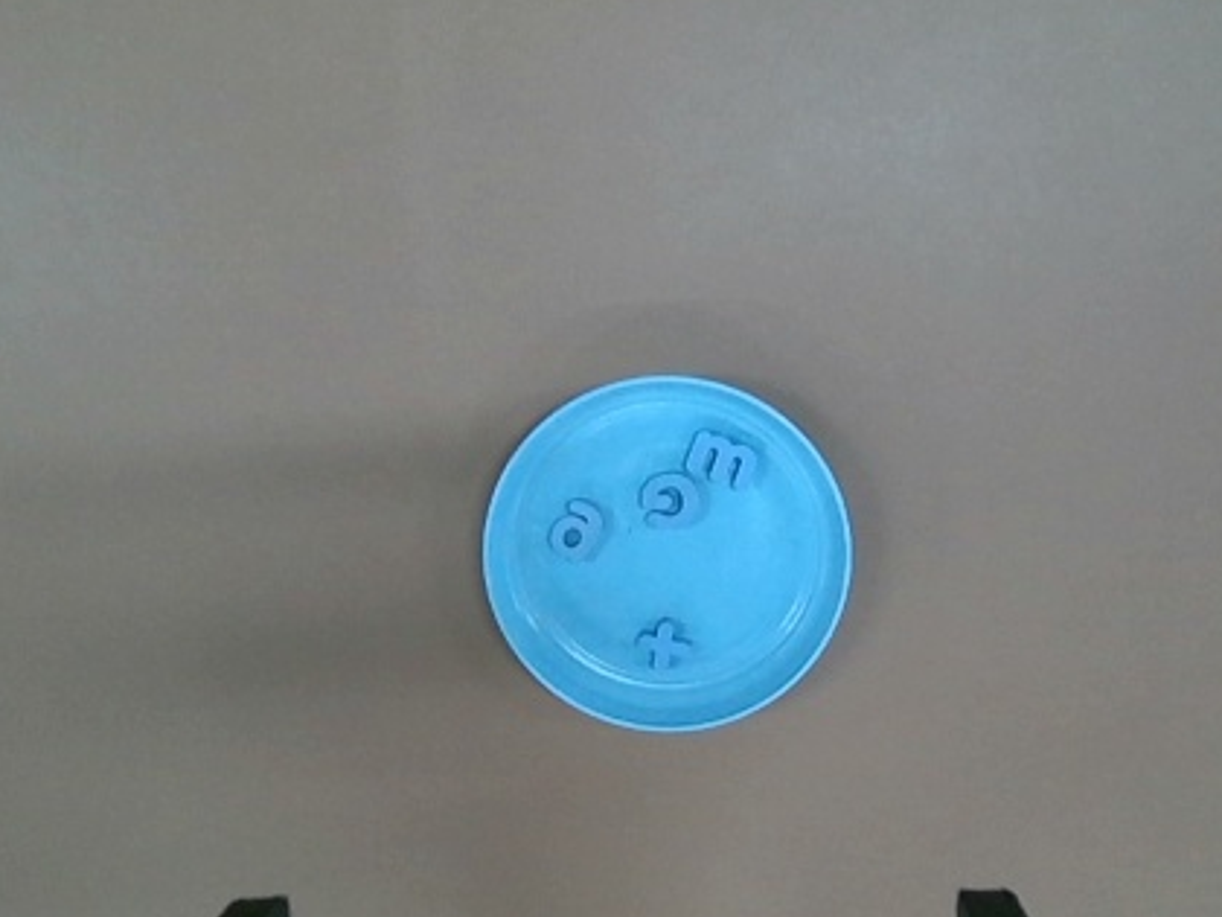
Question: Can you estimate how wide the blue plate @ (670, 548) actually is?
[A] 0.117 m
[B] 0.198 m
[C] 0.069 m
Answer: B

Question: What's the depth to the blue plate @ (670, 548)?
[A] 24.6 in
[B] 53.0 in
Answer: A

